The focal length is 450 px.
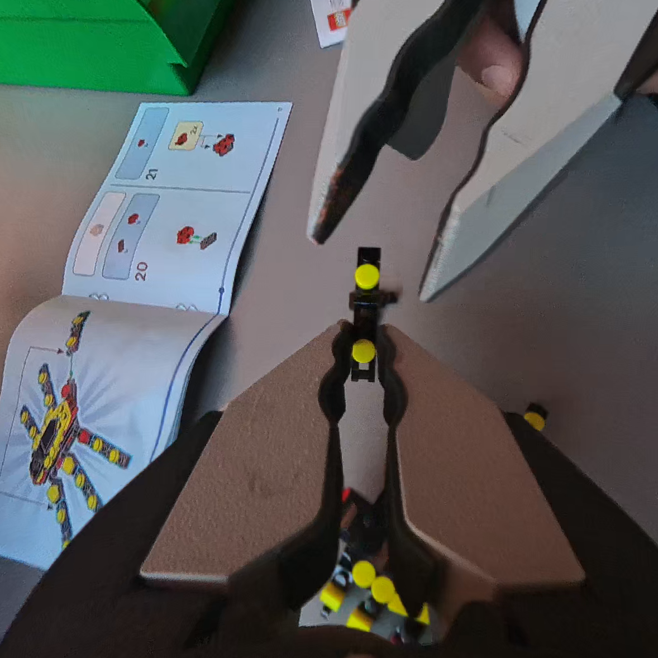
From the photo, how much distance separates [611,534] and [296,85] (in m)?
0.28

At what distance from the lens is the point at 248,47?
0.30 metres

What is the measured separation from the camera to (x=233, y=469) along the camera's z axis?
8.1cm

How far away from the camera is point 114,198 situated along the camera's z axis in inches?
10.95

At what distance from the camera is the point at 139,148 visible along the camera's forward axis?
292 millimetres

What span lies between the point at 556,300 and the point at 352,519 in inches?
4.95

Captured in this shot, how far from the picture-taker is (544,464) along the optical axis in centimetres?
7.8

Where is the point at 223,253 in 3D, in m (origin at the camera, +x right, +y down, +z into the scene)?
(-0.052, -0.036, 0.240)

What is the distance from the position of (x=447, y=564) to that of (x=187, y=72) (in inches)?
12.10

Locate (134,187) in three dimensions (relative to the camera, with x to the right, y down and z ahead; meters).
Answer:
(-0.109, -0.078, 0.278)

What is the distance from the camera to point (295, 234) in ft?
0.79

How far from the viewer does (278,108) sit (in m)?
0.28

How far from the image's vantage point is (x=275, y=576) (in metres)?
0.06

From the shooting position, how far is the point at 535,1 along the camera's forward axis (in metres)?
0.14

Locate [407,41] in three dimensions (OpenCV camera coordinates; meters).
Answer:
(0.022, -0.076, 0.127)
